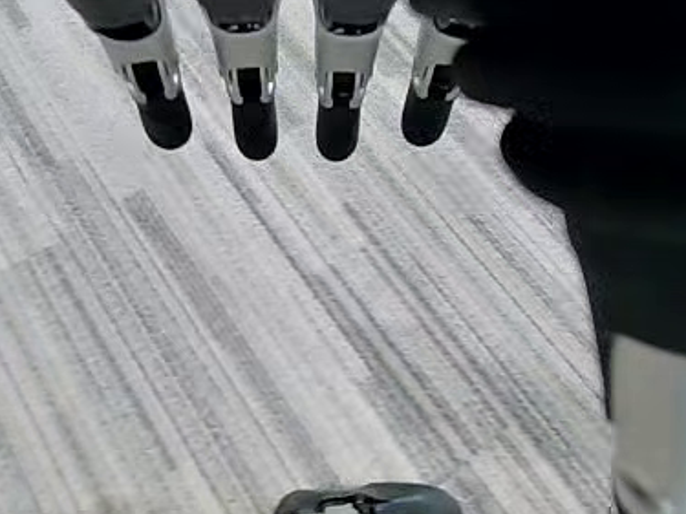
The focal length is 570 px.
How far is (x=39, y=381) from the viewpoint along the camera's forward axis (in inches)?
23.39

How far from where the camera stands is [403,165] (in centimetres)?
74.1

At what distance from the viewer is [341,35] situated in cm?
14.4

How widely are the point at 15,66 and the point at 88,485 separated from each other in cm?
55.3

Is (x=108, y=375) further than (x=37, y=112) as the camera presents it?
No

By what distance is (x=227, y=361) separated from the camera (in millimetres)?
618

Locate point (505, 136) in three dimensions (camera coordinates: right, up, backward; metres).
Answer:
(0.020, 0.015, -0.073)

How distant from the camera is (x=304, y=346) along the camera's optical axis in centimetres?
63.0

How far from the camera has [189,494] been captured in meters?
0.560

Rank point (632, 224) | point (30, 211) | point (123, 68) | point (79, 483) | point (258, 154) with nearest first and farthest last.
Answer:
point (632, 224)
point (123, 68)
point (258, 154)
point (79, 483)
point (30, 211)

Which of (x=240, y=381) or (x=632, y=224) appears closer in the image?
(x=632, y=224)

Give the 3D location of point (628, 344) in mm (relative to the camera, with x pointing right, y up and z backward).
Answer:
(38, -12, -77)

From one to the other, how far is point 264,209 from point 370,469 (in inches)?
12.79

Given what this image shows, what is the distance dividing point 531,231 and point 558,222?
39 millimetres

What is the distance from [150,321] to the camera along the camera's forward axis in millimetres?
629

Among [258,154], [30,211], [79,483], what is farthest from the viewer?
[30,211]

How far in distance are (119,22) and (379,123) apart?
677 millimetres

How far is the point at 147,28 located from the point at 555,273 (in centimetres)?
64.6

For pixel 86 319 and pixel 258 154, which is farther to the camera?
pixel 86 319

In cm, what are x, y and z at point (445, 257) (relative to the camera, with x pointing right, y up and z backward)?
(12.3, 0.0, -68.9)

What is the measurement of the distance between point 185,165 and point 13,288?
24.2 cm

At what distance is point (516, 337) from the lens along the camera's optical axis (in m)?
0.654

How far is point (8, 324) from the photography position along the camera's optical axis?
61.8cm
